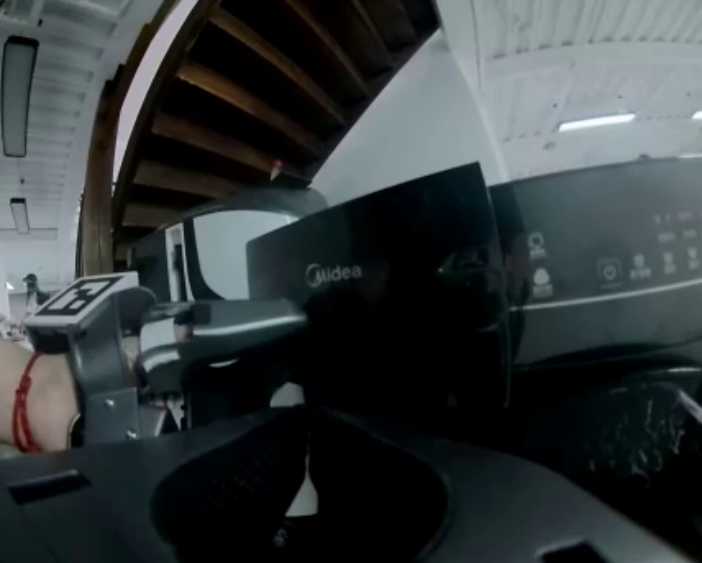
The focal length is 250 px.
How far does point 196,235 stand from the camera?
0.509 meters

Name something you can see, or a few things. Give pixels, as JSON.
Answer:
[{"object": "machine", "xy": [653, 274]}]

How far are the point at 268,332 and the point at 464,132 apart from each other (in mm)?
1860

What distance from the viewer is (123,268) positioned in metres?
1.221

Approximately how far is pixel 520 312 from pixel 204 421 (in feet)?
0.712

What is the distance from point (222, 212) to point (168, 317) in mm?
458

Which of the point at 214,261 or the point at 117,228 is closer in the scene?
the point at 214,261

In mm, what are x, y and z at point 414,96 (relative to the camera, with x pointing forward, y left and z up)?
(1520, -486, 1312)

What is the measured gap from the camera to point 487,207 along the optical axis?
0.150 meters

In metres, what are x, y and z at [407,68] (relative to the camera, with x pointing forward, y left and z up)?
(1.499, -0.470, 1.571)

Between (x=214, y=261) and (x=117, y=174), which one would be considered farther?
(x=117, y=174)

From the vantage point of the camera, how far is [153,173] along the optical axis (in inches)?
38.86

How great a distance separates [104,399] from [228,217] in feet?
1.637

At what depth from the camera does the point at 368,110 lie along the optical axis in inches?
64.09

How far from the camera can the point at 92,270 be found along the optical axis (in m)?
0.856

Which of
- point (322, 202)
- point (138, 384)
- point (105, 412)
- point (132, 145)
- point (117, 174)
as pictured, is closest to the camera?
point (105, 412)

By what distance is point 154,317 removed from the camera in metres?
0.120

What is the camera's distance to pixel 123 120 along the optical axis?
0.896 m
